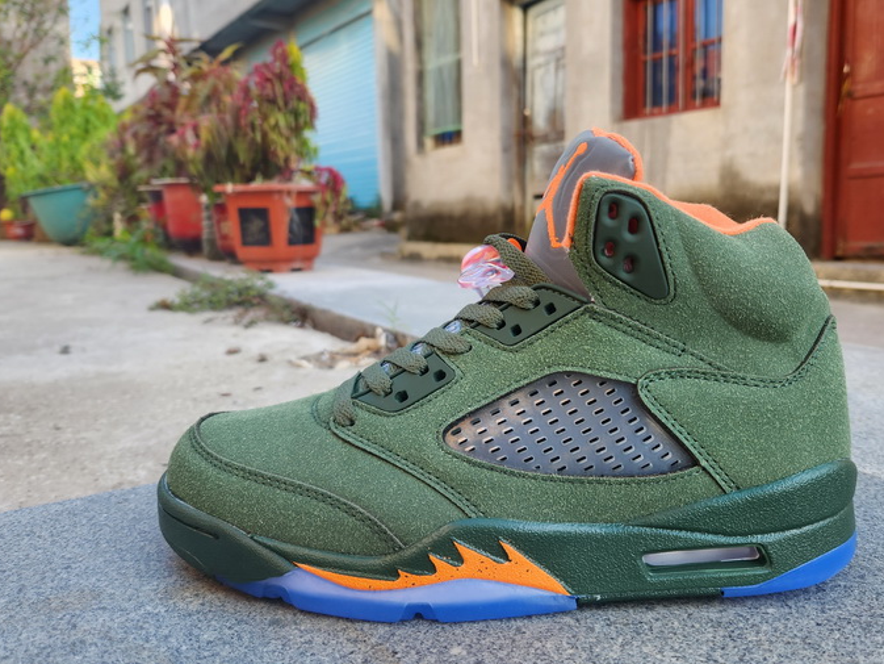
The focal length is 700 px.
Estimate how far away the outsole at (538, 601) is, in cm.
31.6
